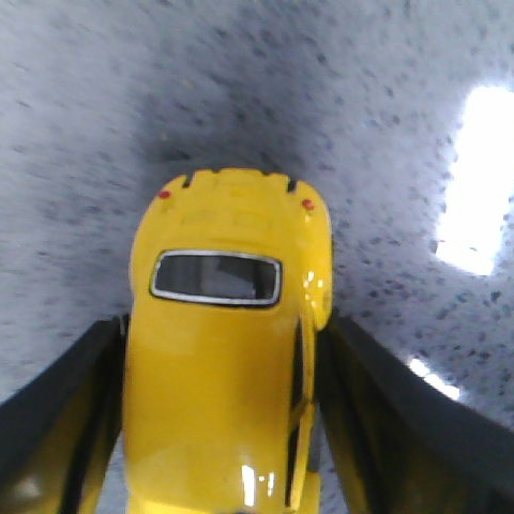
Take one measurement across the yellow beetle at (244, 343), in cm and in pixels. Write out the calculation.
True span ≈ 3.8 cm
Edge pixels: (129, 338), (315, 347)
Span in pixels = √((315 − 129)² + (347 − 338)²) = 186 px
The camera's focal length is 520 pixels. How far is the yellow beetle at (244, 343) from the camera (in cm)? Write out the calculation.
Depth = focal length × true span / span in pixels = 520 × 3.8 / 186 = 10.6 cm
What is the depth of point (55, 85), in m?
0.160
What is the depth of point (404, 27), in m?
0.134
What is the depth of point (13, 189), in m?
0.170
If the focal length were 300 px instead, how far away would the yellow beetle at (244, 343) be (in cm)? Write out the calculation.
Depth = focal length × true span / span in pixels = 300 × 3.8 / 186 = 6.1 cm
